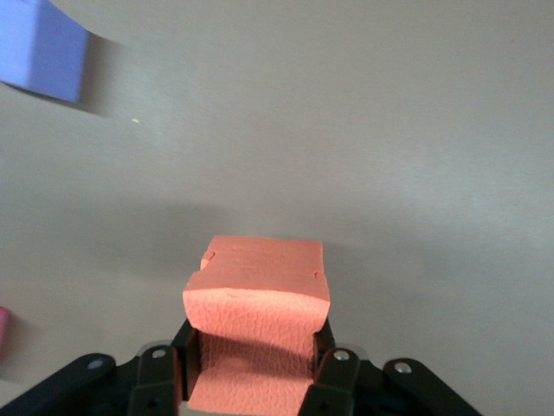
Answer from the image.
Compute the depth of the orange block seen at (259,286) in camera coordinates.
a) 9.0 centimeters b) 13.4 centimeters c) 4.1 centimeters d) 6.1 centimeters
b) 13.4 centimeters
I'd like to know the distance between the orange block seen at (259,286) and the surface at (489,127).
a) 26.5 centimeters b) 114.5 centimeters c) 55.0 centimeters
a) 26.5 centimeters
From where this photo was taken, how far away is the surface at (387,319)?
a) 18.1 centimeters b) 31.0 centimeters
b) 31.0 centimeters
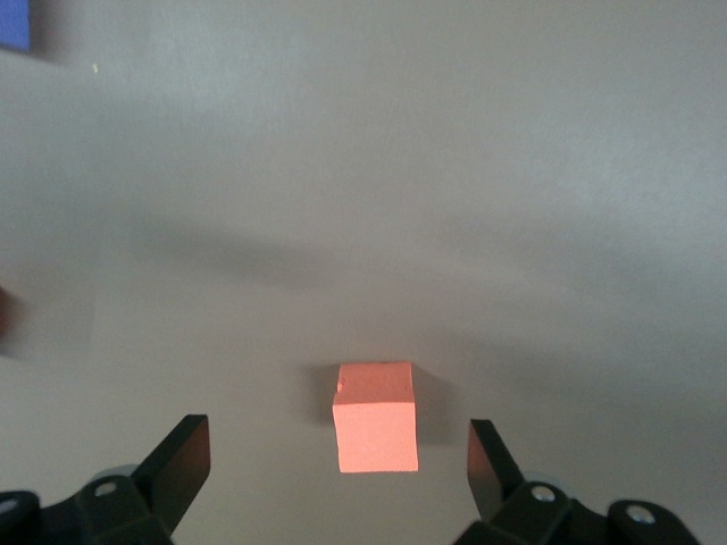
Compute the depth of the surface at (169,224) in camera coordinates.
a) 16.1 centimeters b) 76.7 centimeters c) 7.4 centimeters d) 35.1 centimeters
d) 35.1 centimeters
I'd like to know the distance between the orange block seen at (377,416) and the surface at (127,276).
a) 13.8 centimeters b) 23.6 centimeters
b) 23.6 centimeters
From where this photo was taken, how far away is the surface at (127,276)?
a) 36.6 centimeters b) 19.0 centimeters
a) 36.6 centimeters
